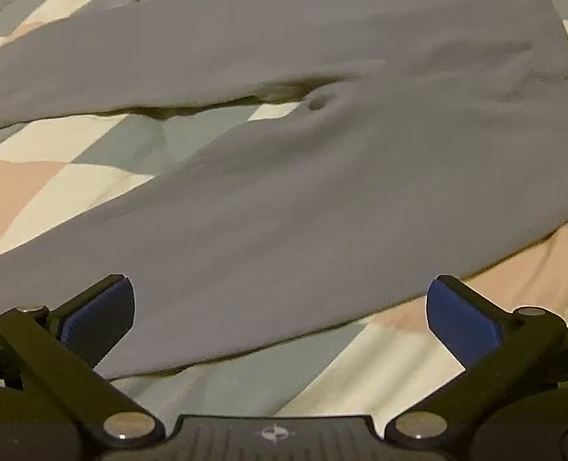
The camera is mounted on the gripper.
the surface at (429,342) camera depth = 334mm.
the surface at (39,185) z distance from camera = 448mm.
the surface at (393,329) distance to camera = 338mm.
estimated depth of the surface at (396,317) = 340mm.
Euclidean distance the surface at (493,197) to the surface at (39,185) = 416mm.
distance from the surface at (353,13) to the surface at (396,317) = 323mm.
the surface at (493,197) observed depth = 356mm.
